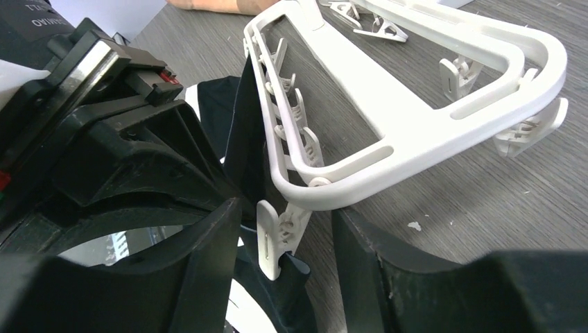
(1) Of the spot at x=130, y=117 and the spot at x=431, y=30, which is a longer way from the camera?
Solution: the spot at x=431, y=30
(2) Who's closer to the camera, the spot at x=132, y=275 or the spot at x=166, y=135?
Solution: the spot at x=132, y=275
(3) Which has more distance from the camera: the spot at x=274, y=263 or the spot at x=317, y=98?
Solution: the spot at x=317, y=98
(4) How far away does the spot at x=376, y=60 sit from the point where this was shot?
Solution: 31.2 centimetres
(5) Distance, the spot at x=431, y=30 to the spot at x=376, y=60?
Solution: 12.4 centimetres
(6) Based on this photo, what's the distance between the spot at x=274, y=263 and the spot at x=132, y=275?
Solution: 13.4 centimetres
